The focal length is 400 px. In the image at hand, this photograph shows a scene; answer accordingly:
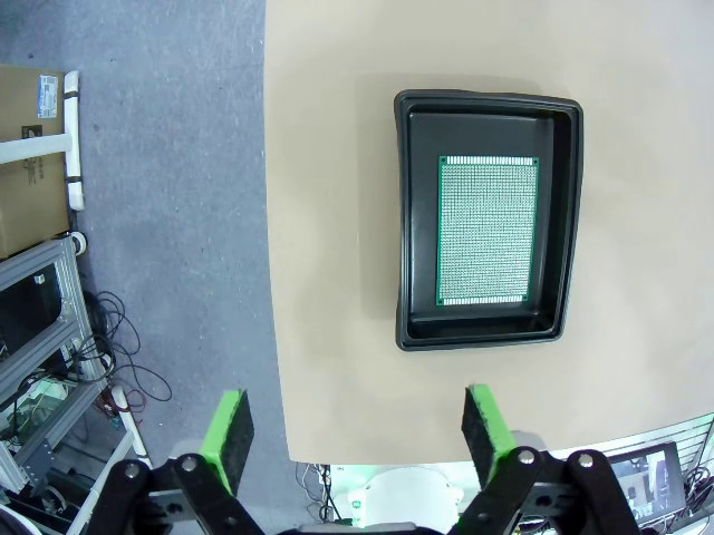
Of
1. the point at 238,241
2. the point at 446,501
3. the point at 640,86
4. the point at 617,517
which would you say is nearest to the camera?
the point at 617,517

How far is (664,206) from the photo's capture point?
11.36 inches

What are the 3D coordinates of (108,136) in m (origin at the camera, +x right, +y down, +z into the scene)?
(-0.815, -0.447, 1.092)

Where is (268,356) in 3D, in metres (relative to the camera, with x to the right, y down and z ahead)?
(-0.306, 0.291, 1.352)

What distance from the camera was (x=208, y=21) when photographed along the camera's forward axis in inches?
38.31

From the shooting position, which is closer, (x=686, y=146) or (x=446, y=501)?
(x=686, y=146)

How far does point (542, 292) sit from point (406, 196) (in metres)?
0.15

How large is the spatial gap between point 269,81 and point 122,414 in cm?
169.9

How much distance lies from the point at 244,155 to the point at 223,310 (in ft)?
1.70

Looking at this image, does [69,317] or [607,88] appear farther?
[69,317]

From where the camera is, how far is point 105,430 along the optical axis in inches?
60.29

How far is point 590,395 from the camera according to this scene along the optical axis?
1.173 ft

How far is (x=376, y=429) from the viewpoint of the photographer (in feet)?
1.21

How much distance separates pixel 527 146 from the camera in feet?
0.90

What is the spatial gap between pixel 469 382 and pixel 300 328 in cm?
16.1

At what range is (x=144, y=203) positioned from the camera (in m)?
1.17

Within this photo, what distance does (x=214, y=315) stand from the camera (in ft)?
4.28

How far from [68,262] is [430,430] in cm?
127.2

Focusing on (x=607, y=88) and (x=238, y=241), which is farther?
(x=238, y=241)

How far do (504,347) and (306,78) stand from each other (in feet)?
0.91

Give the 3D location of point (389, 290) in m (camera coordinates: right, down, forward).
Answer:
(0.027, 0.014, 0.319)

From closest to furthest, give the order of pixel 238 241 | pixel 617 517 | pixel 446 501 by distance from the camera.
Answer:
pixel 617 517, pixel 446 501, pixel 238 241

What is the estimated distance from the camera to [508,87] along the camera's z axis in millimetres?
263
